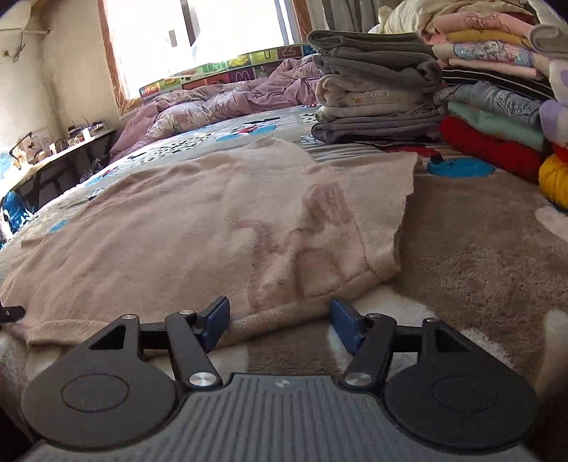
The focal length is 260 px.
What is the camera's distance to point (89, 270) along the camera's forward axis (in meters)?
0.223

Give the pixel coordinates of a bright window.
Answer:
[199, 38]

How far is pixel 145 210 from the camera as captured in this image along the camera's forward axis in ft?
1.082

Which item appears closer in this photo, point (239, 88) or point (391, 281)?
point (391, 281)

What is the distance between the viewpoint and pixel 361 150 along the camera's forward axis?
0.401m

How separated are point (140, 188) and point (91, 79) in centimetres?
206.9

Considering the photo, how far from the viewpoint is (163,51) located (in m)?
1.476

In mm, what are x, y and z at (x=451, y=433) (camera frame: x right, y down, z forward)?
(34, 38, 33)

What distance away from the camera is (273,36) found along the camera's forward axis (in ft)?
4.876

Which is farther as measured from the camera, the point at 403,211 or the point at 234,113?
the point at 234,113

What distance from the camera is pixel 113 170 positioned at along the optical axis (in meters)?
0.883

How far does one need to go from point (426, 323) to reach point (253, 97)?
5.064ft

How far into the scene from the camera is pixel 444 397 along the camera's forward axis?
43 mm

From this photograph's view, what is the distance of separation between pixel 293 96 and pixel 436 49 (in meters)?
1.155

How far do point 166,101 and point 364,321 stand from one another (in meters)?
1.856

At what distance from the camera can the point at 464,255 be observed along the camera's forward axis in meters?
0.154

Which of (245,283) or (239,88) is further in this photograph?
(239,88)

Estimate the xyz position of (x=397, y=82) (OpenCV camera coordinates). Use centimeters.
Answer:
(20.6, -27.7, 37.5)
